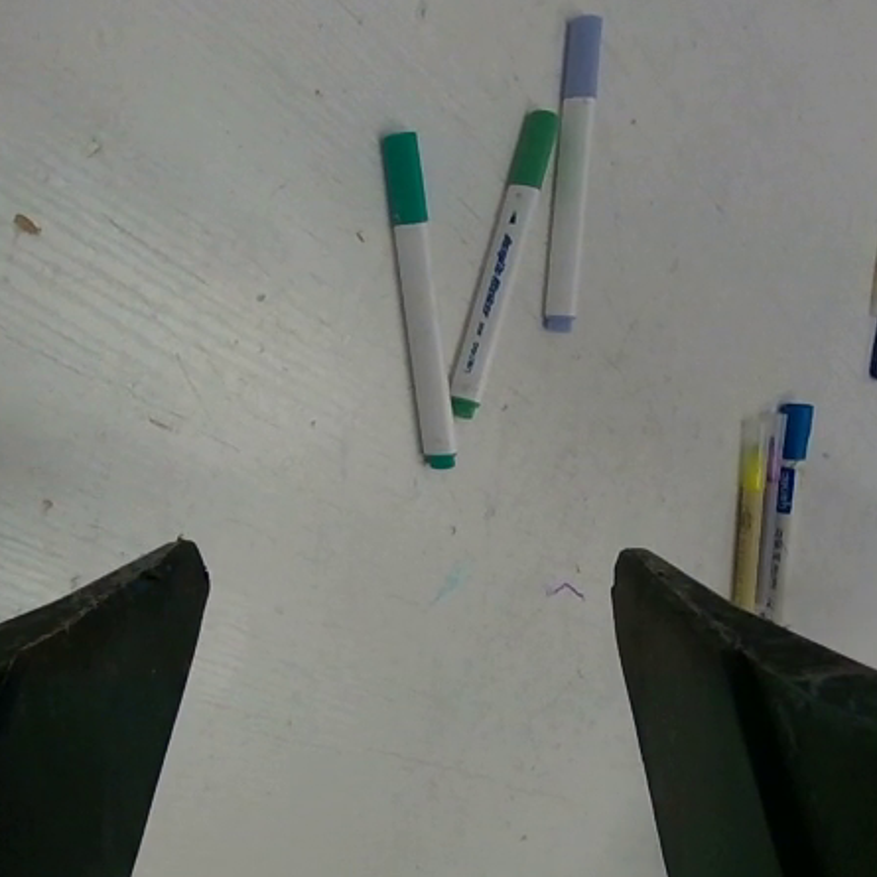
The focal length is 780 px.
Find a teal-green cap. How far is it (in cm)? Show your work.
Location: (401, 154)
Edge pixels: (398, 133), (410, 223)
Size in the image = √((410 − 398)² + (223 − 133)²) = 91 px
Actual size ≈ 3.0 cm
Distance from the camera = focal length × actual size / size in the image = 780 × 3.0 / 91 = 25.7 cm
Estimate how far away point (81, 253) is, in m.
0.222
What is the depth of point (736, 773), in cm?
8.8
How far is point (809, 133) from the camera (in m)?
0.407
